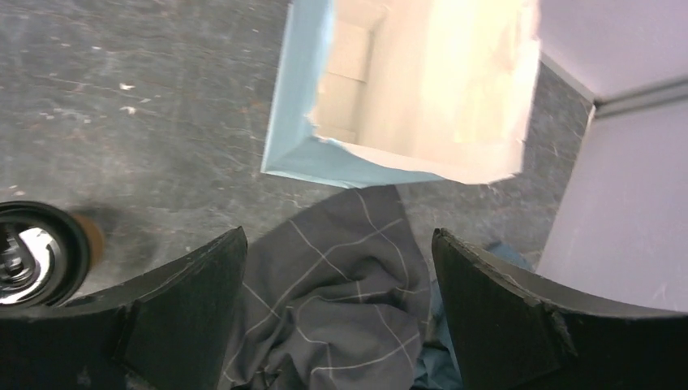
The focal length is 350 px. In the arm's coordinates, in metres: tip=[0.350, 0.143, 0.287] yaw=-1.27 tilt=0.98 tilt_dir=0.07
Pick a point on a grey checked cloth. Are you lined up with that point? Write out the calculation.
Grey checked cloth: pixel (328, 328)
Spot straight below the gripper: (265, 223)
Error right in the image: about 0.056 m
Error up in the image: about -0.105 m
Image right, in the arm's axes = (cos(yaw), sin(yaw)) = (cos(-1.27), sin(-1.27)) = (0.296, -0.955)
Image up, in the arm's axes = (-sin(yaw), cos(yaw)) = (0.955, 0.296)
Move = error right * image right + error up * image up = 0.056 * (0.296, -0.955) + (-0.105) * (0.955, 0.296) = (-0.084, -0.085) m
Target = tip + move = (0.350, 0.143) + (-0.084, -0.085) = (0.266, 0.058) m
Length of the move = sqrt((-0.084)^2 + (-0.085)^2) = 0.120 m
Lined up (within 0.02 m)? 0.120 >= 0.02, so no
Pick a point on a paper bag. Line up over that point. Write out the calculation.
Paper bag: pixel (407, 76)
Spot straight below the gripper: (265, 223)
Error right in the image: about 0.109 m
Error up in the image: about 0.134 m
Image right, in the arm's axes = (cos(yaw), sin(yaw)) = (cos(-1.27), sin(-1.27)) = (0.296, -0.955)
Image up, in the arm's axes = (-sin(yaw), cos(yaw)) = (0.955, 0.296)
Move = error right * image right + error up * image up = 0.109 * (0.296, -0.955) + 0.134 * (0.955, 0.296) = (0.160, -0.064) m
Target = tip + move = (0.350, 0.143) + (0.160, -0.064) = (0.510, 0.079) m
Length of the move = sqrt(0.160^2 + (-0.064)^2) = 0.172 m
Lined up before the move (within 0.02 m)? 0.172 >= 0.02, so no
